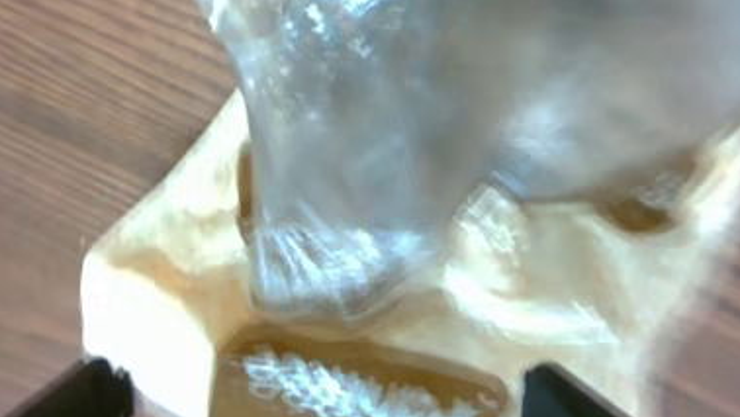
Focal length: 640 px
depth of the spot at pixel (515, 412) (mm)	148
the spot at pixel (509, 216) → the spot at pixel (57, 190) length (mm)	141
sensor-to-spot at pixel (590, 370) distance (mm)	151
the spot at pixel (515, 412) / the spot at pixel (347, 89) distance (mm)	84
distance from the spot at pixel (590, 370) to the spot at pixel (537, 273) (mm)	27
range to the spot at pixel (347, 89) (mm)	113
